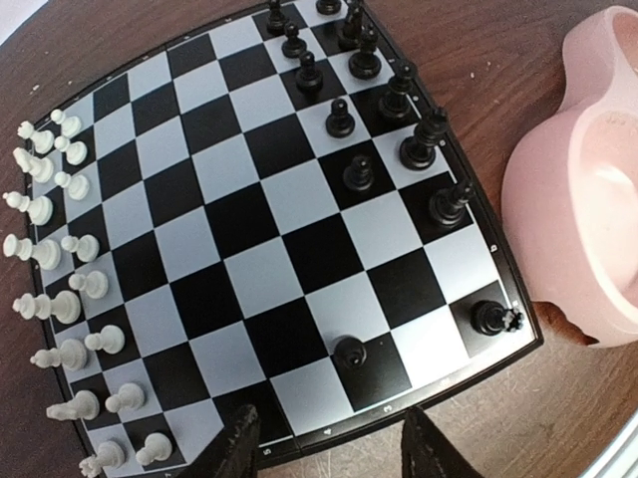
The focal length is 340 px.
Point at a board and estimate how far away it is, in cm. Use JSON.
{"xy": [242, 259], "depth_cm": 16.2}
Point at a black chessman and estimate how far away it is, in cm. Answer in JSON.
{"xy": [364, 64], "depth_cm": 17.0}
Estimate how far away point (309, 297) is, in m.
0.16
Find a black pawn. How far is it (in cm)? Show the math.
Location: (340, 121)
Edge pixels: (327, 118), (353, 118)
Size in the image = 353 − 327 = 26 px
True size ≈ 1.3 cm
Distance from the camera = focal length × true size / size in the image = 340 × 1.3 / 26 = 17.0 cm
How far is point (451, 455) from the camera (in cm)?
6.3
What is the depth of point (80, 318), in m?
0.16
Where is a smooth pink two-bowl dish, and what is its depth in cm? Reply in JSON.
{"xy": [570, 194], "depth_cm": 13.2}
